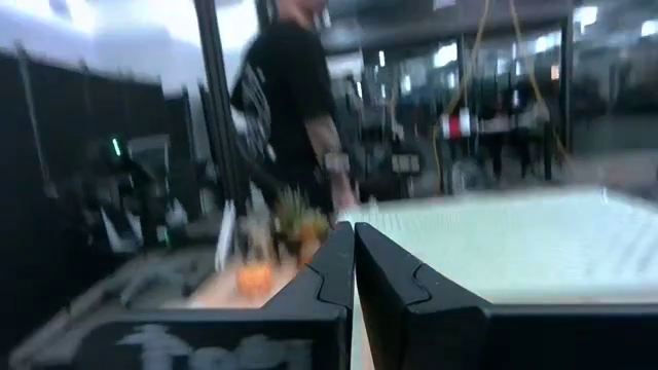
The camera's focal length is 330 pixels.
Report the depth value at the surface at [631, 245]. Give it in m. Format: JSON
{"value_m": 0.26}

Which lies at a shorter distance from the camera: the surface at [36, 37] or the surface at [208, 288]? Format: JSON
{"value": "surface at [208, 288]"}

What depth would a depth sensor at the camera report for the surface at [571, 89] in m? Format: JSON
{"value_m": 3.49}

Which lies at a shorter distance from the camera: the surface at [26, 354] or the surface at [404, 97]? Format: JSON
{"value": "surface at [26, 354]"}

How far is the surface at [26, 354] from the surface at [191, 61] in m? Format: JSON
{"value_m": 2.50}

